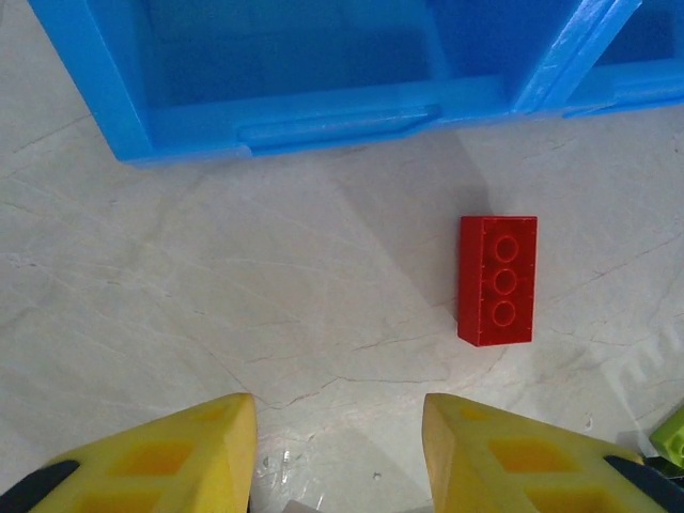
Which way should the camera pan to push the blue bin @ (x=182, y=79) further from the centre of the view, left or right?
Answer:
right
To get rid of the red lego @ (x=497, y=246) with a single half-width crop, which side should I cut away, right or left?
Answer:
right
